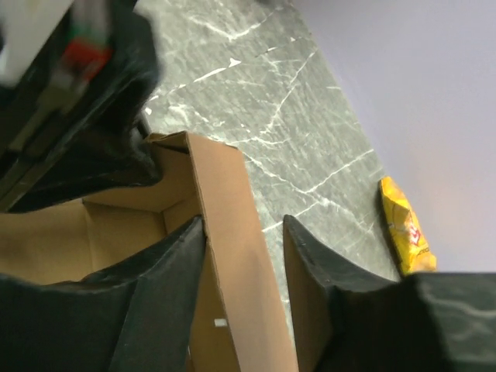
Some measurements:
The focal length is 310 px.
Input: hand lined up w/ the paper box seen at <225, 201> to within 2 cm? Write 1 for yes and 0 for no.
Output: 1
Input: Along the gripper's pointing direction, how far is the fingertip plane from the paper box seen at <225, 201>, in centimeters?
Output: about 1.2 cm
